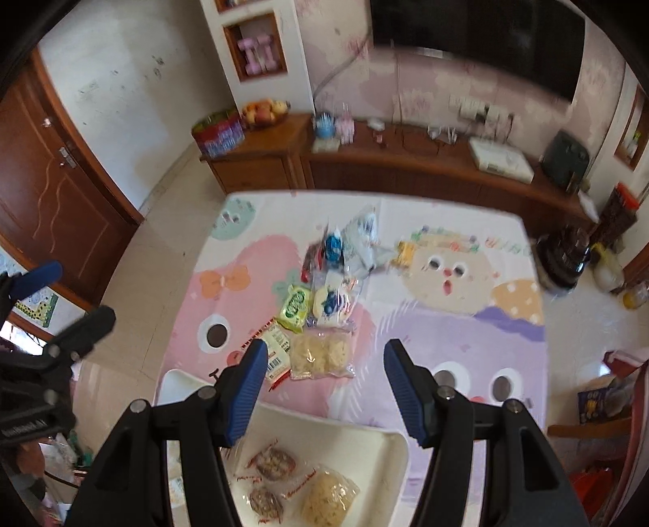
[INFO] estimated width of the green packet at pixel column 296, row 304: 0.043 m
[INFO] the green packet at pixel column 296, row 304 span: 0.068 m
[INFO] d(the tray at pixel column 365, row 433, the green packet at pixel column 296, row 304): 0.211 m
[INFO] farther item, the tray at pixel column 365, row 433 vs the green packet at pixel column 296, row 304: the green packet
